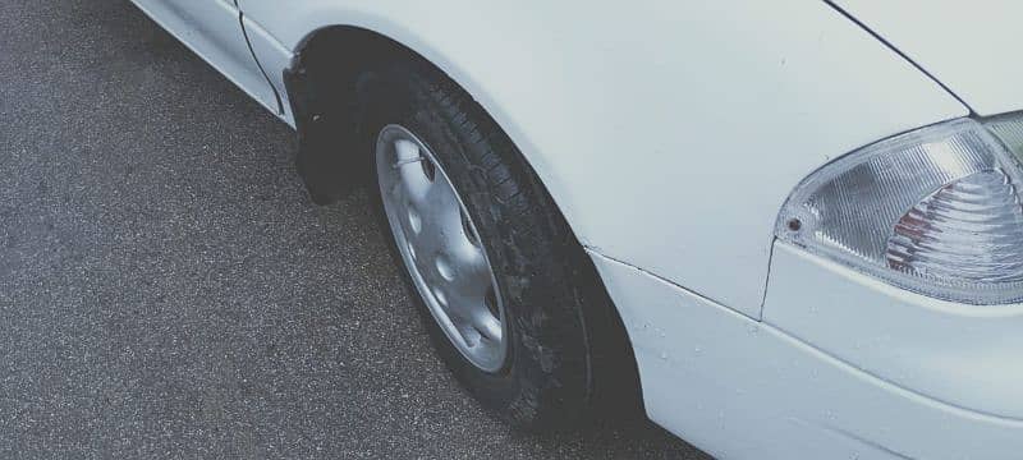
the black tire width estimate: 0.2 m
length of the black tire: 0.5 m
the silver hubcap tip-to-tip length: 0.4 m
